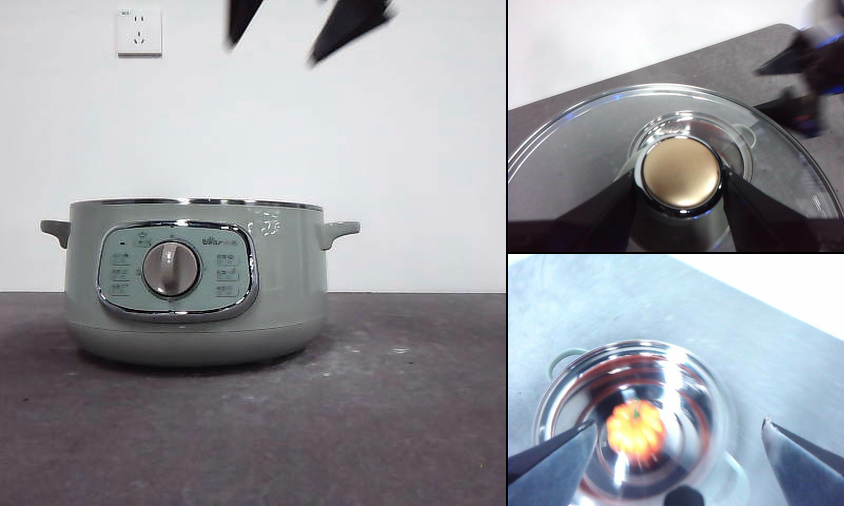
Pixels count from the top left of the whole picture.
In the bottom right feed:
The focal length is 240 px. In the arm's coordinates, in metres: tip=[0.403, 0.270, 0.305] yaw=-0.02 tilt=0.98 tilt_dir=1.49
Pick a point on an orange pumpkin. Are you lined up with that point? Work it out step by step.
Orange pumpkin: at (636, 429)
Spot straight below the gripper: (663, 488)
Offset right in the image ≈ -0.039 m
Offset up in the image ≈ 0.064 m
Image right, in the arm's axes = (cos(yaw), sin(yaw)) = (cos(-0.02), sin(-0.02)) = (1.000, -0.020)
Image up, in the arm's axes = (-sin(yaw), cos(yaw)) = (0.020, 1.000)
Move = offset right · image right + offset up · image up = -0.039 · (1.000, -0.020) + 0.064 · (0.020, 1.000) = (-0.038, 0.065) m
New position = tip + move = (0.403, 0.270) + (-0.038, 0.065) = (0.365, 0.335) m
Distance to move = √((-0.038)² + 0.065²) = 0.075 m
Lined up (within 0.02 m)? 0.075 ≥ 0.02, so no
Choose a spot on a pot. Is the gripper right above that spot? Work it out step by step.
Pot: at (684, 386)
Spot straight below the gripper: (663, 488)
Offset right in the image ≈ 0.023 m
Offset up in the image ≈ 0.139 m
Image right, in the arm's axes = (cos(yaw), sin(yaw)) = (cos(-0.02), sin(-0.02)) = (1.000, -0.020)
Image up, in the arm's axes = (-sin(yaw), cos(yaw)) = (0.020, 1.000)
Move = offset right · image right + offset up · image up = 0.023 · (1.000, -0.020) + 0.139 · (0.020, 1.000) = (0.026, 0.139) m
New position = tip + move = (0.403, 0.270) + (0.026, 0.139) = (0.429, 0.409) m
Distance to move = √(0.026² + 0.139²) = 0.141 m
Lined up (within 0.02 m)? 0.141 ≥ 0.02, so no
